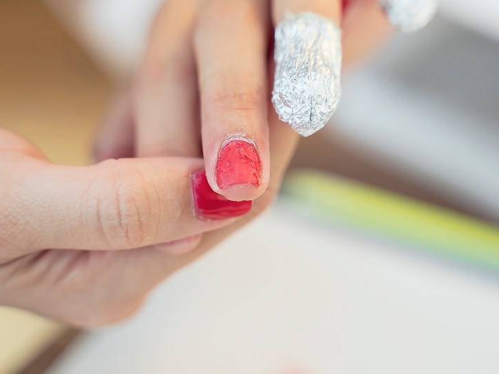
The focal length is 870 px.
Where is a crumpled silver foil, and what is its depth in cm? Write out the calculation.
Pixel: (307, 71)
Endpoints: (304, 135), (309, 12)
Apparent span = sqrt((309 - 304)**2 + (135 - 12)**2) = 123 px
Real span ~ 3.0 cm
Distance = focal length * real span / apparent span = 870 * 3.0 / 123 = 21.2 cm
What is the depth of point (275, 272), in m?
0.29
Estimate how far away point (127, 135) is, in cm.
27.7
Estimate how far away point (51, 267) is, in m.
0.22
